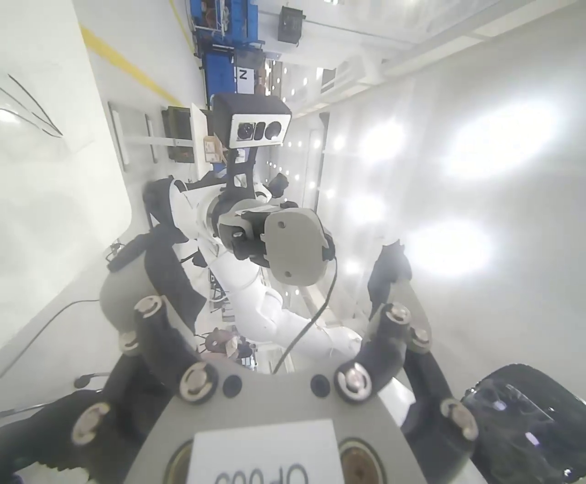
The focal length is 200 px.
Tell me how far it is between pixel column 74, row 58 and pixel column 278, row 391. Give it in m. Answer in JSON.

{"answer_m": 0.57}

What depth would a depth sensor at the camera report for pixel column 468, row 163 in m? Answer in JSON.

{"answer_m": 3.83}

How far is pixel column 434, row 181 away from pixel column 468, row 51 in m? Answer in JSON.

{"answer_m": 2.41}

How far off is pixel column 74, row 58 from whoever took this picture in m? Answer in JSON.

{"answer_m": 0.34}

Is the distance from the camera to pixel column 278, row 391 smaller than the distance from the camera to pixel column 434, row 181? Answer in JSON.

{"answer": true}

